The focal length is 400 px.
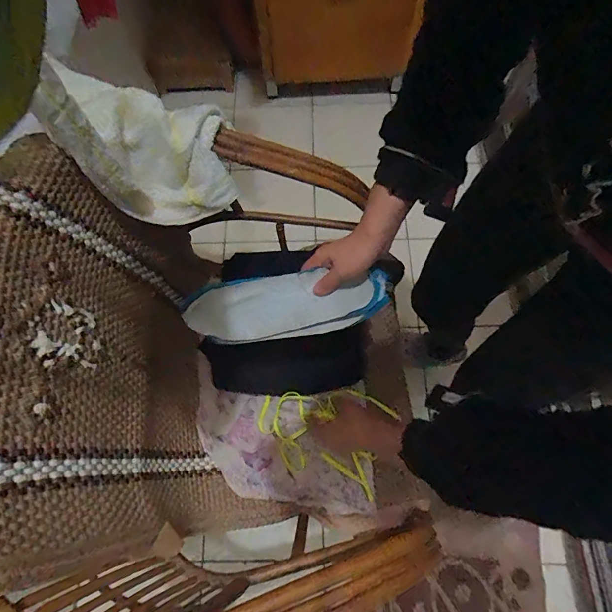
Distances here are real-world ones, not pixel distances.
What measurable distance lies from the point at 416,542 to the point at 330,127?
5.024ft

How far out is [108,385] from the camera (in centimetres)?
51.0

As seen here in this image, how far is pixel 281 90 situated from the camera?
165.2 cm

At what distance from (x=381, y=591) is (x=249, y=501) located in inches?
11.49

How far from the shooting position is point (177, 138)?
0.51 meters

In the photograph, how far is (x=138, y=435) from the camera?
542mm

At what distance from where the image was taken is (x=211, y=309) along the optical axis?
0.52 meters

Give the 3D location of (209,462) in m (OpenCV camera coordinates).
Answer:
(-0.168, 0.270, 0.679)

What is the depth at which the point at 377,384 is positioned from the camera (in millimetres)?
858

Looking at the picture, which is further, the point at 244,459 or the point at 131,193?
the point at 244,459

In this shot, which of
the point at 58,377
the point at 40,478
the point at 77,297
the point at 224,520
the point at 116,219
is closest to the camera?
the point at 40,478

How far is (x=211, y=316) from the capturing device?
527 millimetres

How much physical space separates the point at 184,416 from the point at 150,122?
46.2 centimetres

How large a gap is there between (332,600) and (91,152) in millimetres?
516

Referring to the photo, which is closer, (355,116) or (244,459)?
(244,459)

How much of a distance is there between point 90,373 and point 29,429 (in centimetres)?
9.7

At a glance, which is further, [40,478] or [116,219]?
[116,219]

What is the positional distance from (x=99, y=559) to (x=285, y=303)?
346 millimetres

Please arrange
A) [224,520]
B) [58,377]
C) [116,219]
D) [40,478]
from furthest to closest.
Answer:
[224,520] > [116,219] > [58,377] > [40,478]

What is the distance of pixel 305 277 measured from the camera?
51.2 cm

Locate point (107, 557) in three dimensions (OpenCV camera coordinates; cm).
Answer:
(-21.0, 26.4, 41.2)

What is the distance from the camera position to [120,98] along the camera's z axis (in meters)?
0.49

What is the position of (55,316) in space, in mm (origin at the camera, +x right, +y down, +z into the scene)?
(-288, 12, 444)
